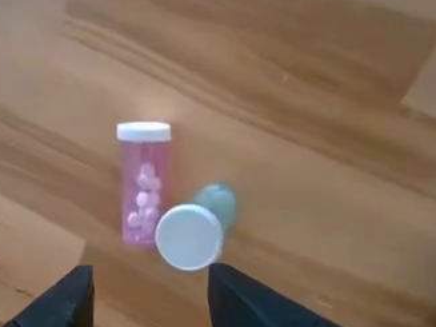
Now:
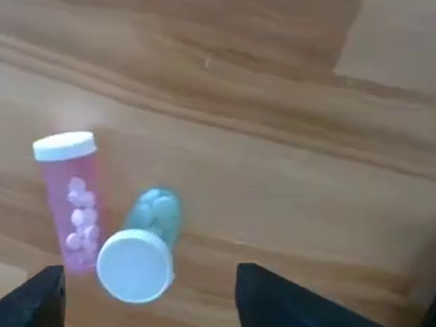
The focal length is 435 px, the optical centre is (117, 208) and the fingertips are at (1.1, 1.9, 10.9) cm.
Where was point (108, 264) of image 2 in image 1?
[166, 229]
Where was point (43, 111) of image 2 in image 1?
[131, 101]
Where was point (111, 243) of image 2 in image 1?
[172, 212]
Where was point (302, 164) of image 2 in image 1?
[354, 183]
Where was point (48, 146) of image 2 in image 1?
[130, 129]
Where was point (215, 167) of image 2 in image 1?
[274, 173]
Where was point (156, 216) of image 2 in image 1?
[213, 206]
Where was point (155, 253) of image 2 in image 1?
[210, 227]
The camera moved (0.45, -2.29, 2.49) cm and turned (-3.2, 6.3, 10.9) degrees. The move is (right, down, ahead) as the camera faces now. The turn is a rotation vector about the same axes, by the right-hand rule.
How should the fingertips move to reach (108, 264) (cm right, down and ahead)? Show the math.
Same point in image 1: (166, 229)
Lens distortion: small
Corrected for the turn = (166, 229) rotated by (3.2, -6.3, -10.9) degrees = (119, 200)
Shift in y = 200 − 264 = -64 px
Pixels from centre = 200 − 208 = -8 px
Depth = (focal length × move down − pixels from centre × move ahead) ÷ shift = (435 × (-2.29) − (-8) × 2.49) ÷ (-64) = (-996.15 − (-19.92)) ÷ (-64) = -976.23 ÷ (-64) = 15.3 cm
Right of the camera = (x − centre x) × depth ÷ focal length = (108 − 117) × 15.3 ÷ 435 = -0.3 cm
Down from the camera = (y − centre y) × depth ÷ focal length = (264 − 208) × 15.3 ÷ 435 = 2.0 cm
Offset = (right, down, depth) − fingertips = (-0.3, 2.0, 15.3) − (1.1, 1.9, 10.9) = (-1.4, 0.1, 4.4) cm
Would the fingertips close on that exact spot? no
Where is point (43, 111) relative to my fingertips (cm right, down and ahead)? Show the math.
Same point in image 1: (131, 101)
Lens distortion: small
Corrected for the turn = (131, 101) rotated by (3.2, -6.3, -10.9) degrees = (60, 78)
Shift in y = 78 − 111 = -33 px
Pixels from centre = 78 − 208 = -130 px
Depth = (focal length × move down − pixels from centre × move ahead) ÷ shift = (435 × (-2.29) − (-130) × 2.49) ÷ (-33) = (-996.15 − (-323.7)) ÷ (-33) = -672.45 ÷ (-33) = 20.4 cm
Right of the camera = (x − centre x) × depth ÷ focal length = (43 − 117) × 20.4 ÷ 435 = -3.5 cm
Down from the camera = (y − centre y) × depth ÷ focal length = (111 − 208) × 20.4 ÷ 435 = -4.5 cm
Offset = (right, down, depth) − fingertips = (-3.5, -4.5, 20.4) − (1.1, 1.9, 10.9) = (-4.6, -6.4, 9.5) cm
Would the fingertips close on that exact spot? no
